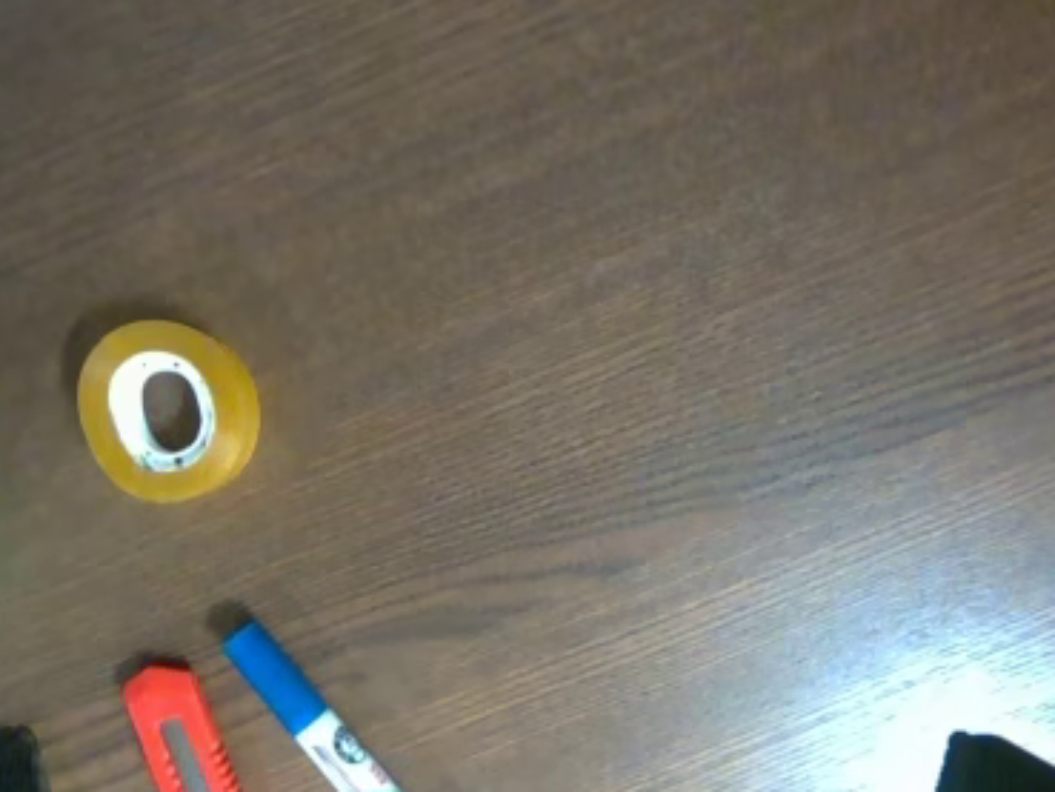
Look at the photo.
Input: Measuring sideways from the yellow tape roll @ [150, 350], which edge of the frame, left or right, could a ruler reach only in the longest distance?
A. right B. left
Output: A
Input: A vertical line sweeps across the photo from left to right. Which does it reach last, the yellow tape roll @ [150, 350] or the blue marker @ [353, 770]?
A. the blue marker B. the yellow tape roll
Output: A
